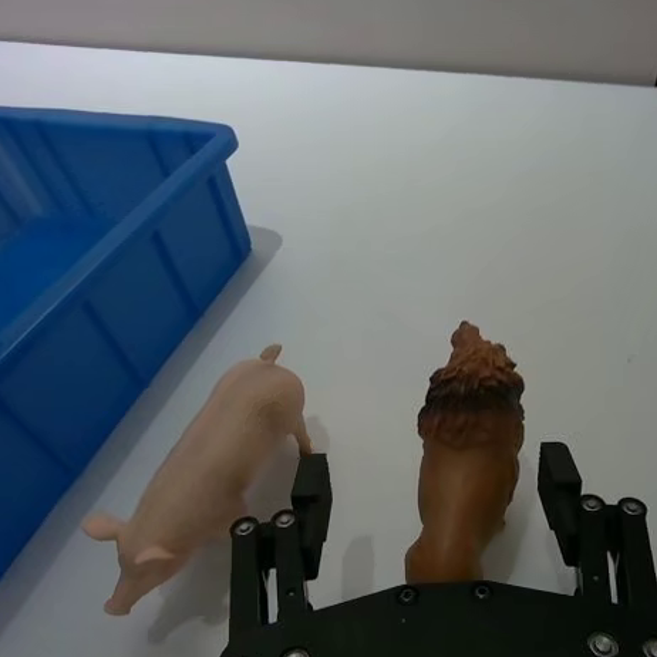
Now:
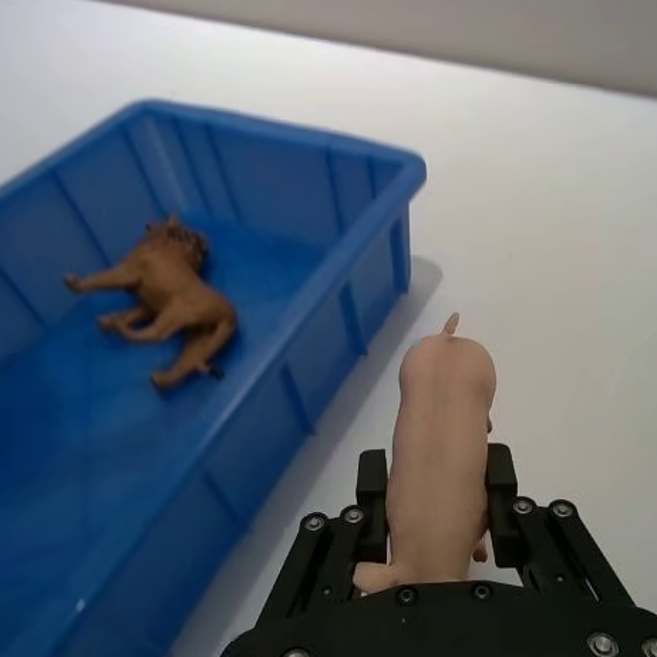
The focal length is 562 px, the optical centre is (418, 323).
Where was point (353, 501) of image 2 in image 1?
[182, 438]
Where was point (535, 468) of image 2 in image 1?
[354, 389]
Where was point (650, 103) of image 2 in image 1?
[482, 78]
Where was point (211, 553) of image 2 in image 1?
[31, 492]
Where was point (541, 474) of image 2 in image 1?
[359, 393]
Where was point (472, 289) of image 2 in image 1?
[309, 250]
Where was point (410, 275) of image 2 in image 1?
[249, 242]
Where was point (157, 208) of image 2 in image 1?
[4, 210]
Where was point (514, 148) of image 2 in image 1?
[357, 128]
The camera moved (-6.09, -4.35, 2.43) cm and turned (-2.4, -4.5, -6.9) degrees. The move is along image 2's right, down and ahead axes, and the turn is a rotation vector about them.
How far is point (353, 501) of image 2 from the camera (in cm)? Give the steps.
Same point in image 1: (182, 438)
Lens distortion: small
With the camera's turn undone = (182, 438) rotated by (2.4, 4.5, 6.9) degrees = (223, 385)
Shift in x = 223 - 353 = -130 px
Pixels from centre = 223 - 418 = -195 px
Depth = (focal length · move right - pixels from centre · move ahead) / shift = (562 · (-6.09) - (-195) · 2.43) / (-130) = (-3422.58 - (-473.85)) / (-130) = -2948.73 / (-130) = 22.7 cm
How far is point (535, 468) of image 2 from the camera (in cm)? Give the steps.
Same point in image 1: (354, 389)
Lens distortion: small
With the camera's turn undone = (354, 389) rotated by (2.4, 4.5, 6.9) degrees = (392, 360)
Shift in x = 392 - 535 = -143 px
Pixels from centre = 392 - 418 = -26 px
Depth = (focal length · move right - pixels from centre · move ahead) / shift = (562 · (-6.09) - (-26) · 2.43) / (-143) = (-3422.58 - (-63.18)) / (-143) = -3359.4 / (-143) = 23.5 cm
